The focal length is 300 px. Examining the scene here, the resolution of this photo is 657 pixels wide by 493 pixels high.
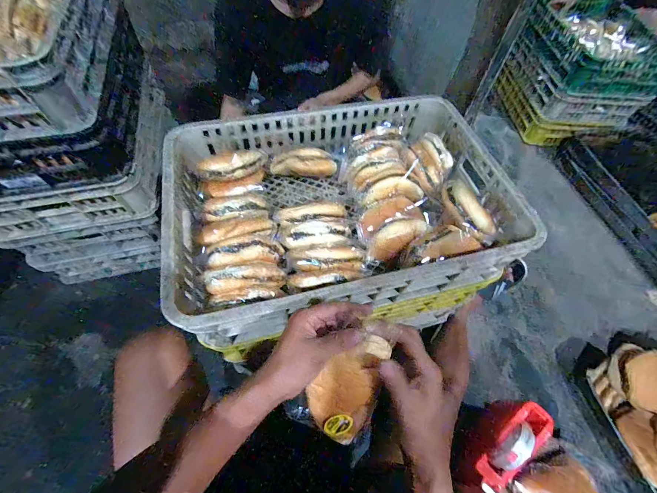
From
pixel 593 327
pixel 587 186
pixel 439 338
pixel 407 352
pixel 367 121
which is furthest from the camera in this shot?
pixel 587 186

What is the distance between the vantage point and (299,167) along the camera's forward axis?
2.048ft

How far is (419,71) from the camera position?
1009 millimetres

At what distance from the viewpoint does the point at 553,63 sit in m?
1.335

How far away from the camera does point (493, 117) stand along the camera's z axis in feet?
5.146

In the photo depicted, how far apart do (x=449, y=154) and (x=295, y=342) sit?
55.6cm

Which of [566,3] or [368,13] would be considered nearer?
[368,13]

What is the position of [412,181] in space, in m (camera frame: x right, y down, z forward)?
(0.180, -0.139, 0.633)

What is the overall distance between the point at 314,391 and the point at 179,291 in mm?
246

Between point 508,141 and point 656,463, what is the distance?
130.3 centimetres

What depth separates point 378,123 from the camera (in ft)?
2.241

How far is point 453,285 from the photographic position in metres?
0.554

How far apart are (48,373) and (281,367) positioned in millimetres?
1027

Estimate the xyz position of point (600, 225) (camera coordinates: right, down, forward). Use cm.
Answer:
(110.0, -8.6, 119.5)

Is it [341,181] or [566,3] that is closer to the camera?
[341,181]

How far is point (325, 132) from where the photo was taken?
67.5 centimetres

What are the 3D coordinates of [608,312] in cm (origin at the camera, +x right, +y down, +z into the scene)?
(97.5, 23.1, 102.8)

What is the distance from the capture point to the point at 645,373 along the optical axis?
0.778 meters

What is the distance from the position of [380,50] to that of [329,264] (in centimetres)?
75.2

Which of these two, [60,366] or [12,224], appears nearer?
[12,224]

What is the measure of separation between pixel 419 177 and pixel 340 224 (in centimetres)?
22.2

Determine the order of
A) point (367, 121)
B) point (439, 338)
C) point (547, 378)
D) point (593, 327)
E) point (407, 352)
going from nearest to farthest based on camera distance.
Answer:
point (407, 352)
point (367, 121)
point (439, 338)
point (547, 378)
point (593, 327)

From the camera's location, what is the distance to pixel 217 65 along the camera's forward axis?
35.14 inches
